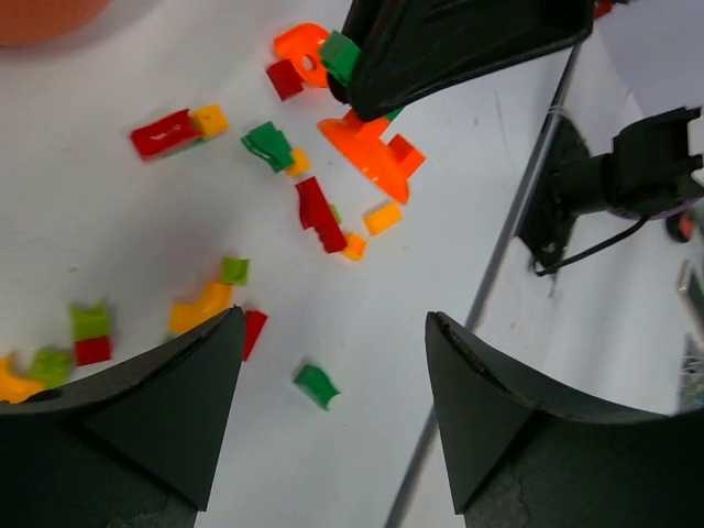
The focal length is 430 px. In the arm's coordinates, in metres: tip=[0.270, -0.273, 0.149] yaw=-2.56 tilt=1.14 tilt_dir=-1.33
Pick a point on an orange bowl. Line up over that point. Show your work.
Orange bowl: pixel (28, 21)
Spot straight below the gripper: (207, 321)
Error right in the picture ≈ -0.101 m
Error up in the picture ≈ 0.131 m
Picture right, in the arm's axes = (cos(yaw), sin(yaw)) = (cos(-2.56), sin(-2.56)) = (-0.836, -0.549)
Picture up, in the arm's axes = (-sin(yaw), cos(yaw)) = (0.549, -0.836)
Move = error right · picture right + error up · picture up = -0.101 · (-0.836, -0.549) + 0.131 · (0.549, -0.836) = (0.156, -0.054) m
Target = tip + move = (0.270, -0.273) + (0.156, -0.054) = (0.426, -0.327) m
Distance to move = √(0.156² + (-0.054)²) = 0.165 m
Already lined up (within 0.02 m)? 0.165 ≥ 0.02, so no
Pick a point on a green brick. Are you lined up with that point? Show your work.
Green brick: pixel (235, 268)
Spot straight below the gripper: (207, 321)
Error right in the picture ≈ 0.009 m
Error up in the picture ≈ 0.031 m
Picture right, in the arm's axes = (cos(yaw), sin(yaw)) = (cos(-2.56), sin(-2.56)) = (-0.836, -0.549)
Picture up, in the arm's axes = (-sin(yaw), cos(yaw)) = (0.549, -0.836)
Move = error right · picture right + error up · picture up = 0.009 · (-0.836, -0.549) + 0.031 · (0.549, -0.836) = (0.009, -0.031) m
Target = tip + move = (0.270, -0.273) + (0.009, -0.031) = (0.279, -0.304) m
Distance to move = √(0.009² + (-0.031)²) = 0.032 m
Lined up (within 0.02 m)? 0.032 ≥ 0.02, so no
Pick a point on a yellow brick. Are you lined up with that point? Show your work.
Yellow brick: pixel (209, 118)
Spot straight below the gripper: (207, 321)
Error right in the picture ≈ -0.012 m
Error up in the picture ≈ 0.119 m
Picture right, in the arm's axes = (cos(yaw), sin(yaw)) = (cos(-2.56), sin(-2.56)) = (-0.836, -0.549)
Picture up, in the arm's axes = (-sin(yaw), cos(yaw)) = (0.549, -0.836)
Move = error right · picture right + error up · picture up = -0.012 · (-0.836, -0.549) + 0.119 · (0.549, -0.836) = (0.075, -0.093) m
Target = tip + move = (0.270, -0.273) + (0.075, -0.093) = (0.345, -0.366) m
Distance to move = √(0.075² + (-0.093)²) = 0.119 m
Lined up (within 0.02 m)? 0.119 ≥ 0.02, so no
